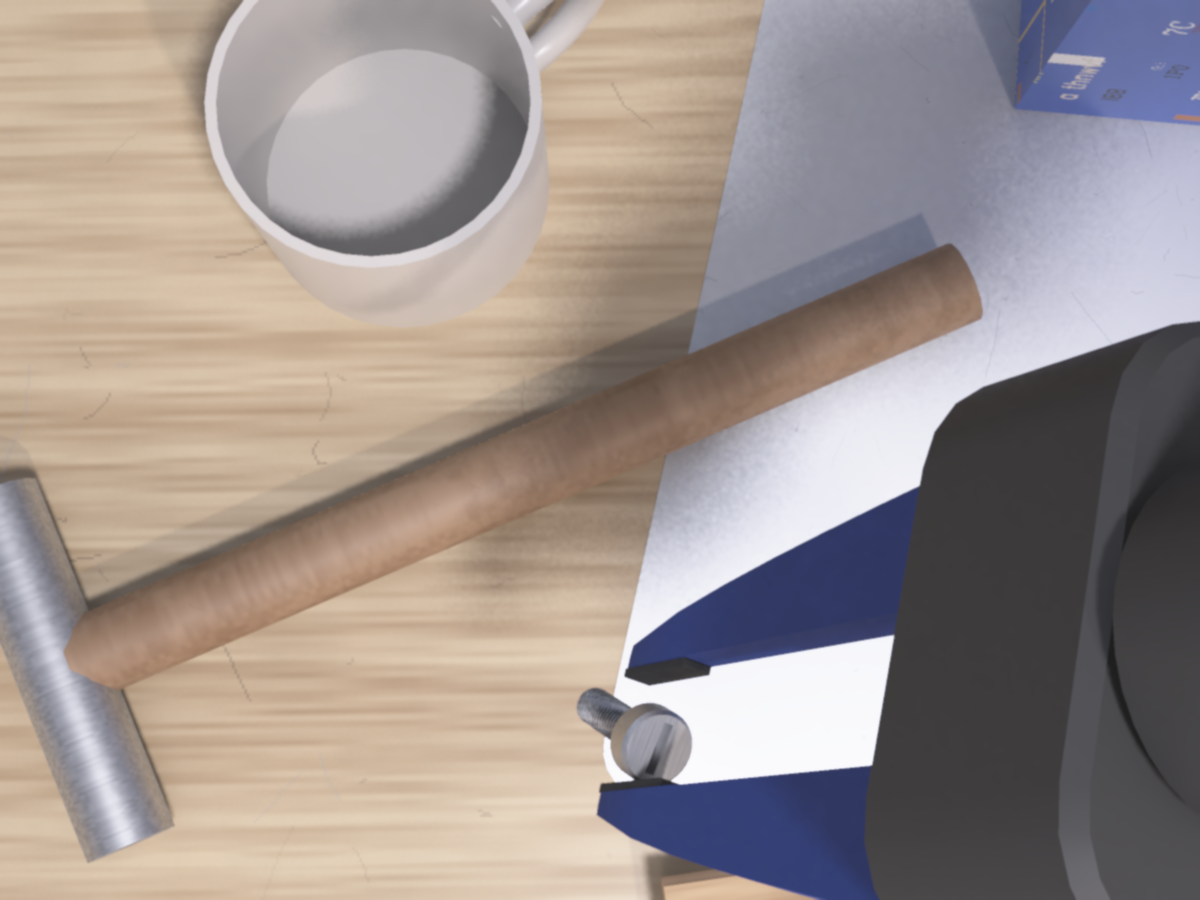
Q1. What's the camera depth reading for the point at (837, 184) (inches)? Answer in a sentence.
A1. The range from the camera to the point at (837, 184) is 24.5 inches.

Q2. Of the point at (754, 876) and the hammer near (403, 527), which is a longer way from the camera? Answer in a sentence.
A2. Between the hammer near (403, 527) and the point at (754, 876), the one that lies farther from the camera is the hammer near (403, 527).

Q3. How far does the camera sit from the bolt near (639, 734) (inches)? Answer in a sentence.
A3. The bolt near (639, 734) is at a depth of 15.3 inches.

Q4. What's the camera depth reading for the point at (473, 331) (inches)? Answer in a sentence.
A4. Looking through the camera, the point at (473, 331) is about 24.3 inches away.

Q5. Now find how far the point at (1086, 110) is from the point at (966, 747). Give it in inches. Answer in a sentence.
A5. The real-world distance between the point at (966, 747) and the point at (1086, 110) is approximately 15.4 inches.

